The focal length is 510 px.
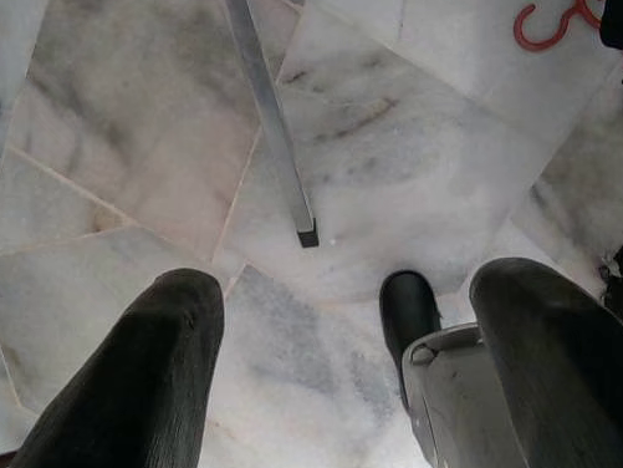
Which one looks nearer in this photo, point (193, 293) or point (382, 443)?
point (193, 293)

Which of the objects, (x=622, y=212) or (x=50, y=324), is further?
(x=50, y=324)

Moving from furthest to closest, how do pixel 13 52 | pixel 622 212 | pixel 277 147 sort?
1. pixel 13 52
2. pixel 622 212
3. pixel 277 147

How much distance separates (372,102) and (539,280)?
1.848 feet

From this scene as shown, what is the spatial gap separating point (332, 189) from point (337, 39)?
183 mm

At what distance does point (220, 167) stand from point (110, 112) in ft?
0.53

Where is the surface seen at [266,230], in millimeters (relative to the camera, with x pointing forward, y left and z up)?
(640, 57, 3)

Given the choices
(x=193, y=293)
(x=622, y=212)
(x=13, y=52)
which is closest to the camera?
(x=193, y=293)

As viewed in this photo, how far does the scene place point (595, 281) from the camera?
0.61 metres

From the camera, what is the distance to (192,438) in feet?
0.25

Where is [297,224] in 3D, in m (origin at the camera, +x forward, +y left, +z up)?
(0.598, 0.016, 0.010)

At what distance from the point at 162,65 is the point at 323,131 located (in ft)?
0.73

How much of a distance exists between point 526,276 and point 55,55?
0.72 metres

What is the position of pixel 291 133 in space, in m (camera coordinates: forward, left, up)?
(0.633, 0.025, 0.123)

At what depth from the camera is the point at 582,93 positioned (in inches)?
23.69

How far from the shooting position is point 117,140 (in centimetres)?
65.6

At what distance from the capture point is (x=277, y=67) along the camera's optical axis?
0.63 metres

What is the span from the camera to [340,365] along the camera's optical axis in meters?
0.64

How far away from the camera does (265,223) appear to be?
2.099 feet

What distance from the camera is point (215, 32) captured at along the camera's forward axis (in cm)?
63.7

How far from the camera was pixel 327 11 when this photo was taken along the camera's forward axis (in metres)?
0.62

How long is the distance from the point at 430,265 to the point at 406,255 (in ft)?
0.11

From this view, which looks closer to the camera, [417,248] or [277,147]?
[277,147]
